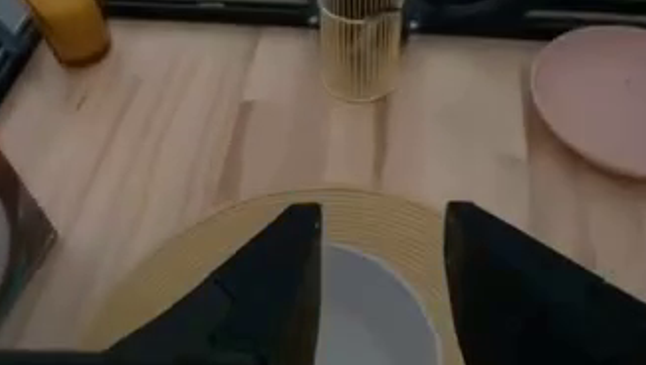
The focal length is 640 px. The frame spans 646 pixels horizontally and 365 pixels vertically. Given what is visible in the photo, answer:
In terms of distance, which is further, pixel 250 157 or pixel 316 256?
pixel 250 157

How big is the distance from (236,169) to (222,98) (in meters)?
0.10

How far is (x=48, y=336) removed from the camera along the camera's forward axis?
1.645ft

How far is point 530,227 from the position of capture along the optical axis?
547 millimetres

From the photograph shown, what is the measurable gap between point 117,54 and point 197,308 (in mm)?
684

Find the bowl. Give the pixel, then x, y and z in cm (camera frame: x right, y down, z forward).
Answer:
(379,338), at (4.1, 11.1, 47.1)

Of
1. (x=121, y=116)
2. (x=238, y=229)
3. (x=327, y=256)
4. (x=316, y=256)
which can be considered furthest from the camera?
(x=121, y=116)

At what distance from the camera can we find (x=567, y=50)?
2.169 ft

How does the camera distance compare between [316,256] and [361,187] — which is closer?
[316,256]

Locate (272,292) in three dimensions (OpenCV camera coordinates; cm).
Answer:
(-0.6, 1.2, 7.4)

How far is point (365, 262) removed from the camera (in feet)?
1.53

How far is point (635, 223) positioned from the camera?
0.55 metres

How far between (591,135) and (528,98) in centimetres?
7.2

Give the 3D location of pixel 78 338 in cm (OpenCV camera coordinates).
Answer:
(-18.5, 11.7, 50.1)

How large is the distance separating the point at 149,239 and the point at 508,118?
0.35m

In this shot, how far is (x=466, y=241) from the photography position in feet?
0.31

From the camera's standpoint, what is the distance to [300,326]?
0.08 meters

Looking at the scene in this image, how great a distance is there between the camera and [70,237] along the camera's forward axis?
0.56m
